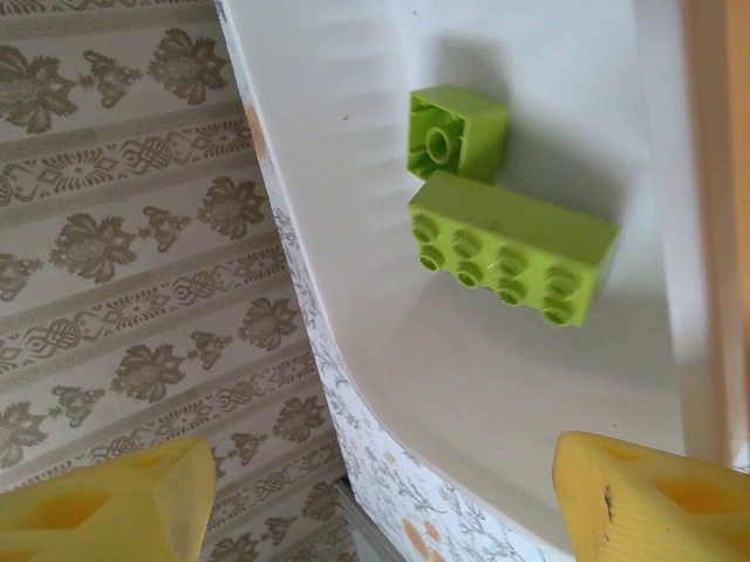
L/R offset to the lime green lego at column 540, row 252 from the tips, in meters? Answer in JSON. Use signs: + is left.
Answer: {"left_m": -0.047}
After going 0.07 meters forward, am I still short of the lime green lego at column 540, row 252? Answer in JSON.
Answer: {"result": false}
